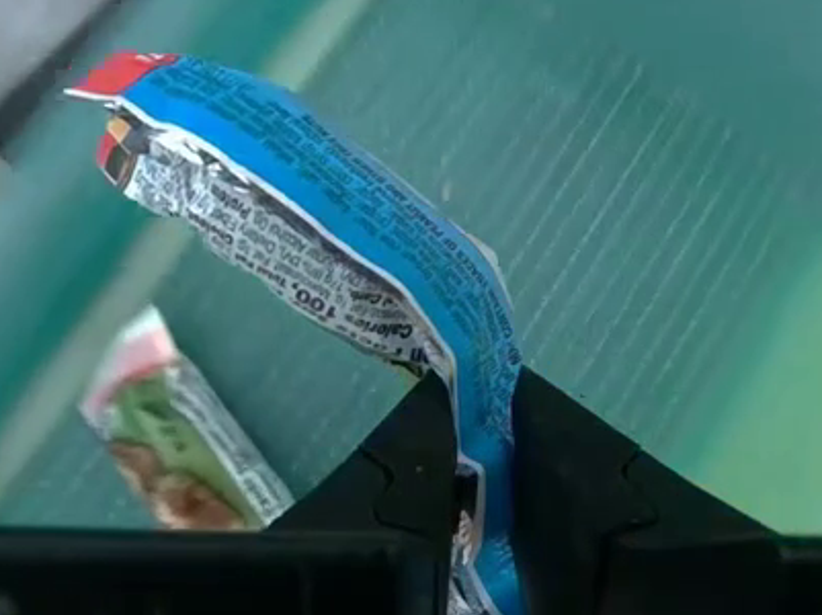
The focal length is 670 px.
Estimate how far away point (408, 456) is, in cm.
7.3
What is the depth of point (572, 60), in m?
0.225
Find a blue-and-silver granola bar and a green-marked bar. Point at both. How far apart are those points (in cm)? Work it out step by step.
Blue-and-silver granola bar: pixel (312, 193), depth ≈ 8.9 cm
Green-marked bar: pixel (169, 429), depth ≈ 17.2 cm
Offset across the image ≈ 6.9 cm
Depth offset = 17.2 - 8.9 = 8.3 cm
Total distance = √(offset across the image² + depth offset²) = √(6.9² + 8.3²) = 10.8 cm
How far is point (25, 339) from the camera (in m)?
0.178
